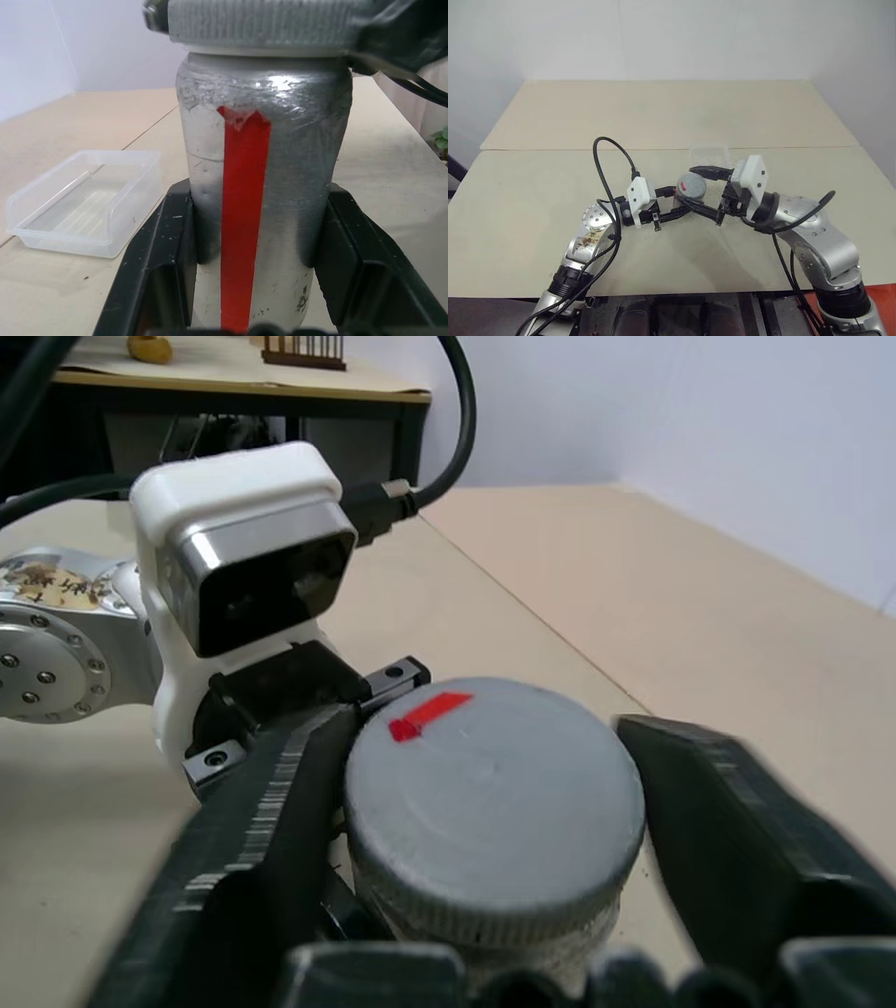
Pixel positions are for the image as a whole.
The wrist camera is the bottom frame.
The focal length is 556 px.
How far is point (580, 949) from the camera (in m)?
0.08
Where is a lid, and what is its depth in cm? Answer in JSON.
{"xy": [495, 806], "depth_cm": 8.4}
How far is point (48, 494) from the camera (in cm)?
15.6
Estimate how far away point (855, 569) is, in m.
0.59
